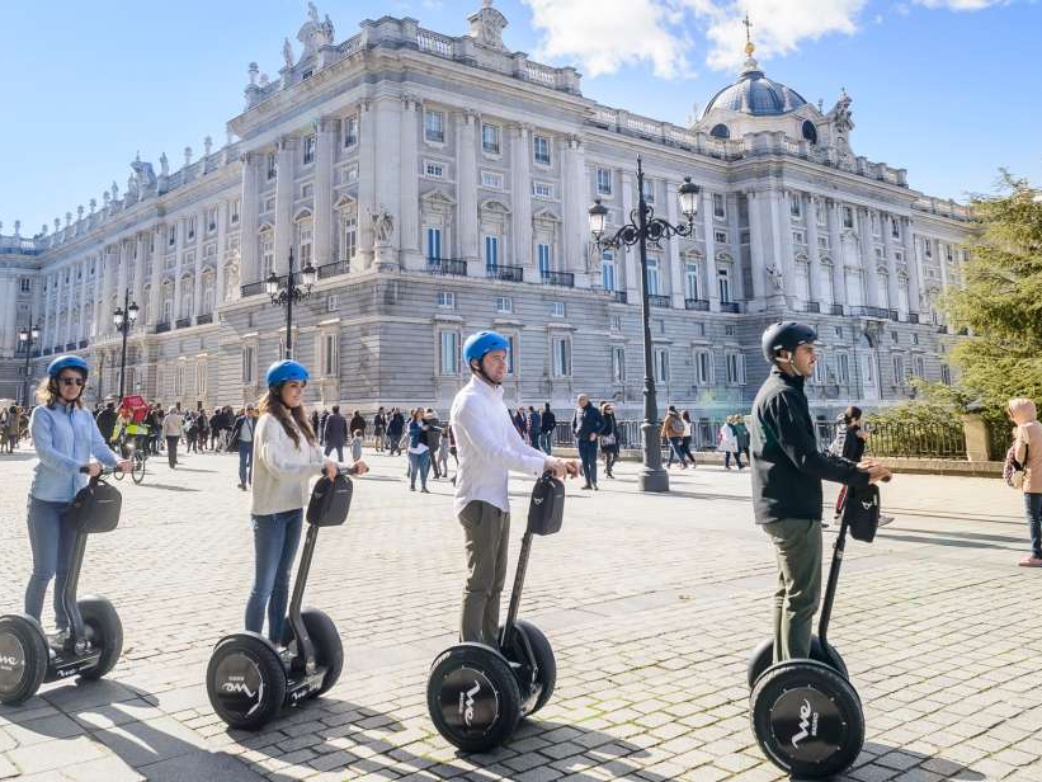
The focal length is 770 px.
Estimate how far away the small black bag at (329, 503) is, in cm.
348.6
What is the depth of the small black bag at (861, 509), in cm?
303.3
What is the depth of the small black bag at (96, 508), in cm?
391.6
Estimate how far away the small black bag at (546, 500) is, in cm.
325.4
